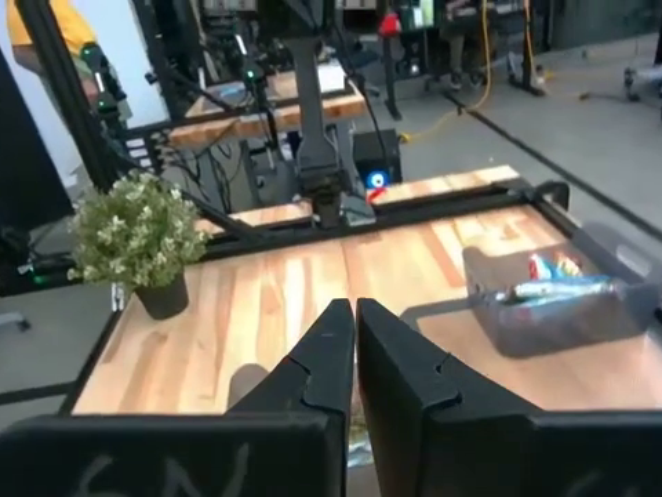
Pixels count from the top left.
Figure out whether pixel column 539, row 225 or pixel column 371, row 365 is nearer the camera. pixel column 371, row 365
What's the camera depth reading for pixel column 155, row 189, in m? 0.625 m
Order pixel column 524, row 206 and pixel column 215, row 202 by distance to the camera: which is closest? pixel column 524, row 206
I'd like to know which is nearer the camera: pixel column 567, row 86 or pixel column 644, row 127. pixel column 644, row 127
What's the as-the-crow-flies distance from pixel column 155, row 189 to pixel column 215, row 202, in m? 1.296 m
